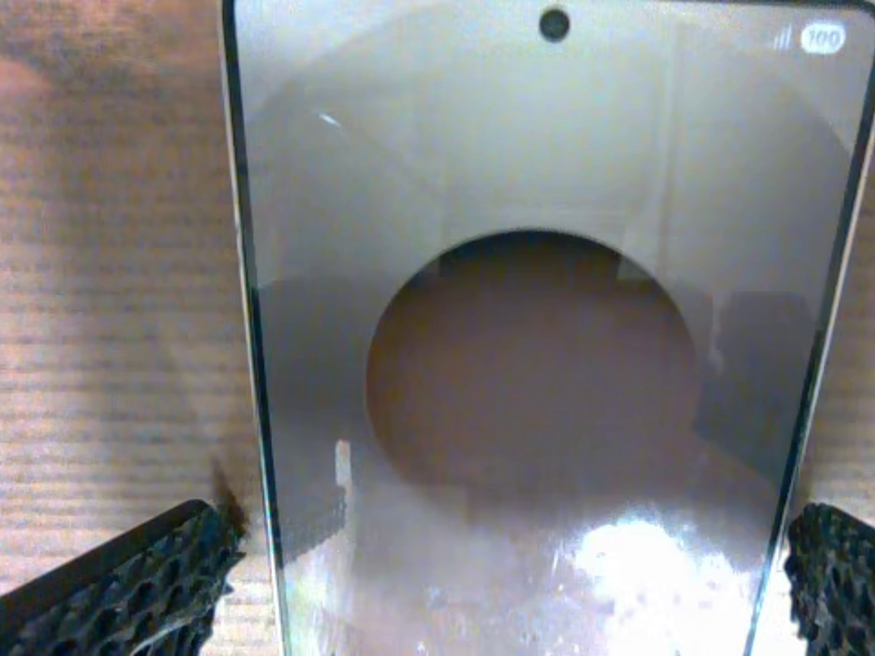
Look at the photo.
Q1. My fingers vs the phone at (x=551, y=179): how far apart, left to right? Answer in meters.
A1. Right 0.006 m.

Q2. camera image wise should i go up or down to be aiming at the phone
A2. Up.

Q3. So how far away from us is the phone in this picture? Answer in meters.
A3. 0.074 m.

